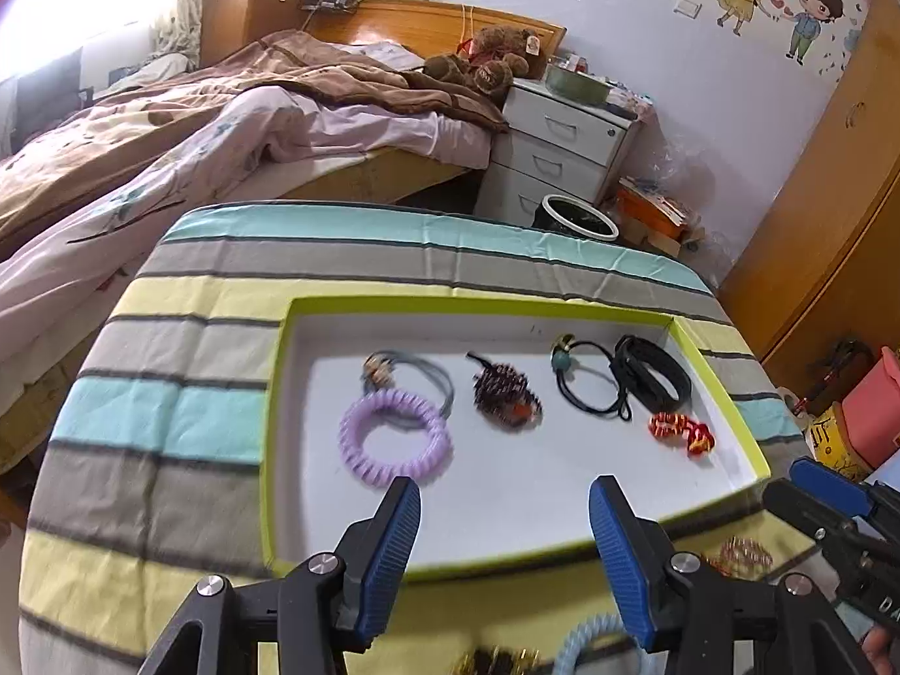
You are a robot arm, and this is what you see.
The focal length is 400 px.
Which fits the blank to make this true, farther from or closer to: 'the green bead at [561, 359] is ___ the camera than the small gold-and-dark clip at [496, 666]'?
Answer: Farther from
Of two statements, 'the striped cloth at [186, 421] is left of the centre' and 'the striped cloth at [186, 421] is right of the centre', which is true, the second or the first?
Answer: The first
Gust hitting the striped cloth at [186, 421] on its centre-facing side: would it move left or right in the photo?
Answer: Left
